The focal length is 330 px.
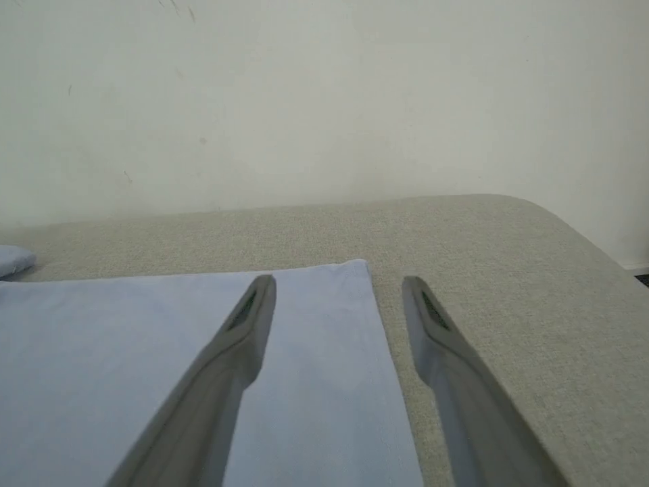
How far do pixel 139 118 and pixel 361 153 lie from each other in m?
0.314

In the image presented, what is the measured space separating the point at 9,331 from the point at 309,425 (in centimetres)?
22.6

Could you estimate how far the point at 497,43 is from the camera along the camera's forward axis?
1.385 feet

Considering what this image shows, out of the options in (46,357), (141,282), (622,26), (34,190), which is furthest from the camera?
(34,190)

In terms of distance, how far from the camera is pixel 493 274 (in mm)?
271

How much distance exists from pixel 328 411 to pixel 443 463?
63 millimetres

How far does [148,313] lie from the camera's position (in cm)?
24.4

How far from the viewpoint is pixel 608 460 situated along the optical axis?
0.156 meters

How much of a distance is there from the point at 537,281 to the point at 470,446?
0.253m

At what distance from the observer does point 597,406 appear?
0.179 meters

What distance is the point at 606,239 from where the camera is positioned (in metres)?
0.635

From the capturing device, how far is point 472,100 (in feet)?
1.532

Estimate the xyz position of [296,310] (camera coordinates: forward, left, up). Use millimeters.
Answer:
(242, 20, -48)

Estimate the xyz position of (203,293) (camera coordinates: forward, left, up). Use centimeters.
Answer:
(26.0, 9.3, -3.8)

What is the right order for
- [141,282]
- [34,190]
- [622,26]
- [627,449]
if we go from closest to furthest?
1. [627,449]
2. [141,282]
3. [622,26]
4. [34,190]

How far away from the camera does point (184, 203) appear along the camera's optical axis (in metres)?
0.545

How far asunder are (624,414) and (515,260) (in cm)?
14.0

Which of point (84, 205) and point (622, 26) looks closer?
point (622, 26)

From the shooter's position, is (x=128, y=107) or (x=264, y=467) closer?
(x=264, y=467)

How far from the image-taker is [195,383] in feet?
0.230

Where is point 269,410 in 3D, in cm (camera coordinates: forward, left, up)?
(18.4, 3.0, -9.2)

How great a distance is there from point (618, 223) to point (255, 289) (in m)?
0.787

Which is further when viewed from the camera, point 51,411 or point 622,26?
point 622,26
